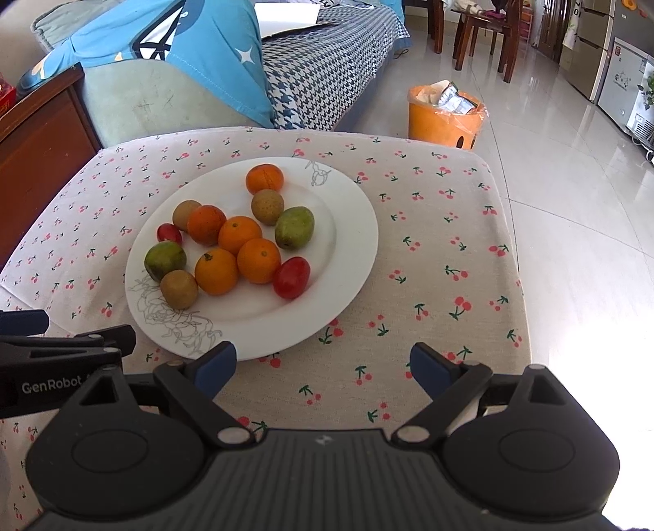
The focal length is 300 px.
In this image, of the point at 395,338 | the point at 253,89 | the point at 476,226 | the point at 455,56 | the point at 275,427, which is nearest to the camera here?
the point at 275,427

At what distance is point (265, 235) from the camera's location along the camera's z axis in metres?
0.233

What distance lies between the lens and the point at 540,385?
7.0 centimetres

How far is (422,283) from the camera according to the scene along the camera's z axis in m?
0.203

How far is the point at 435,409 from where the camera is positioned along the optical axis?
2.52 inches

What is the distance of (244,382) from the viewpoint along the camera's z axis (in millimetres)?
170

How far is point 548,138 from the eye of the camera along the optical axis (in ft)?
3.288

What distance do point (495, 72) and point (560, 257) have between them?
5.850 ft

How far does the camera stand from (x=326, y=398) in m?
0.163

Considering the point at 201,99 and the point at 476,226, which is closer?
the point at 476,226

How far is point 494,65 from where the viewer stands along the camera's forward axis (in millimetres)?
1656

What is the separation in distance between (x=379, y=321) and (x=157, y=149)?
372 mm

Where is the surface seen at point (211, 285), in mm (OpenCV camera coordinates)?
(-73, 7, 190)

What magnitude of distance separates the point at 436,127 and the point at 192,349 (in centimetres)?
64.9

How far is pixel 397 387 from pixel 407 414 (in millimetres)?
17

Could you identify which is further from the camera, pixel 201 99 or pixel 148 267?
pixel 201 99

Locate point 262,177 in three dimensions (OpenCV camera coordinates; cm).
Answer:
(-5.0, -8.2, 24.1)

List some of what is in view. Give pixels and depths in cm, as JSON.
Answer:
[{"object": "cherry-print tablecloth", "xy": [429, 285], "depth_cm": 20.1}, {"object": "blue cushion", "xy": [171, 36], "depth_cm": 23.6}, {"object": "white plate", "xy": [351, 245], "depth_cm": 21.1}, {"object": "orange waste bin", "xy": [444, 119], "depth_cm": 55.7}]
